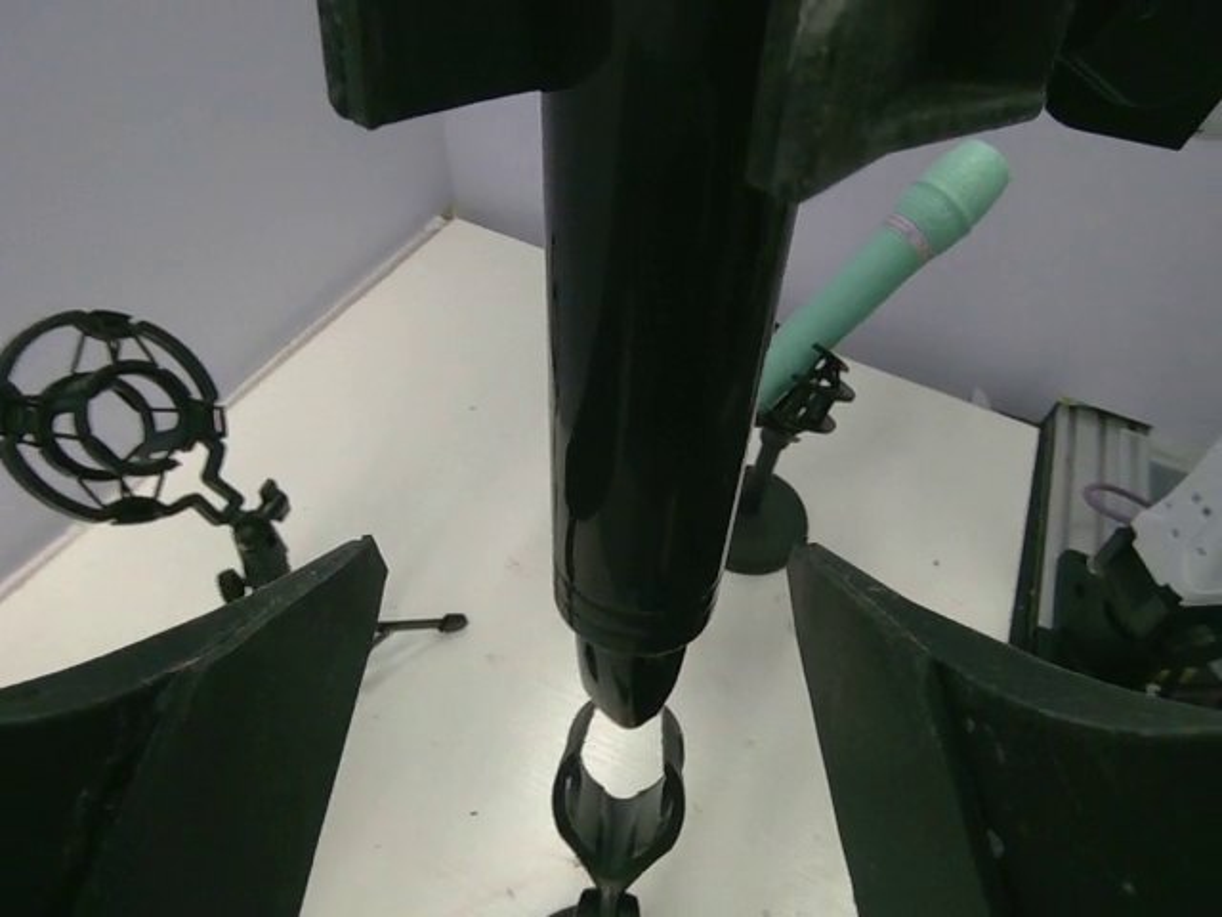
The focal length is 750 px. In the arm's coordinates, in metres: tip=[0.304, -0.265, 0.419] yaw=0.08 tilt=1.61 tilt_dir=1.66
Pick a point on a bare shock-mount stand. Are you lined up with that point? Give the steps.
Bare shock-mount stand: at (90, 478)
Spot straight below the gripper: (584, 561)
Offset right in the picture ≈ -0.217 m
Offset up in the picture ≈ 0.130 m
Picture right, in the arm's axes = (cos(yaw), sin(yaw)) = (cos(0.08), sin(0.08)) = (0.997, 0.080)
Picture up, in the arm's axes = (-sin(yaw), cos(yaw)) = (-0.080, 0.997)
Move = offset right · picture right + offset up · picture up = -0.217 · (0.997, 0.080) + 0.130 · (-0.080, 0.997) = (-0.227, 0.112) m
New position = tip + move = (0.304, -0.265) + (-0.227, 0.112) = (0.077, -0.153) m
Distance to move = √((-0.227)² + 0.112²) = 0.253 m
Lined up (within 0.02 m)? 0.253 ≥ 0.02, so no
